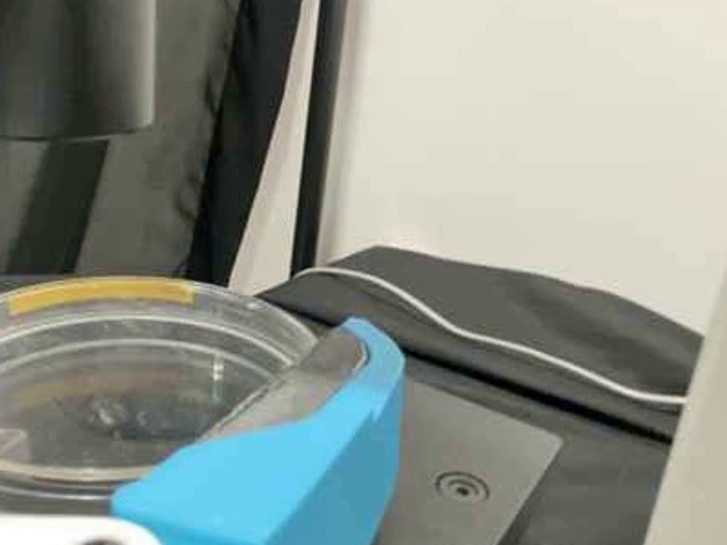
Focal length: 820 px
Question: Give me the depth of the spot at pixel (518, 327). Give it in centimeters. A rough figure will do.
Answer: 73 centimeters.

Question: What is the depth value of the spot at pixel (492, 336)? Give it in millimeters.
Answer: 703 millimeters.

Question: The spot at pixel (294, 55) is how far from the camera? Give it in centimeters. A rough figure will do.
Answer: 98 centimeters.

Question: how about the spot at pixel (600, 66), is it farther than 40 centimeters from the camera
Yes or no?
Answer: Yes.

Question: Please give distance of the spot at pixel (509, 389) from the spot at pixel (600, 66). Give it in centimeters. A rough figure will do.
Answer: 39 centimeters.

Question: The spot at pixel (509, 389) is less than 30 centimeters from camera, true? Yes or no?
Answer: No.

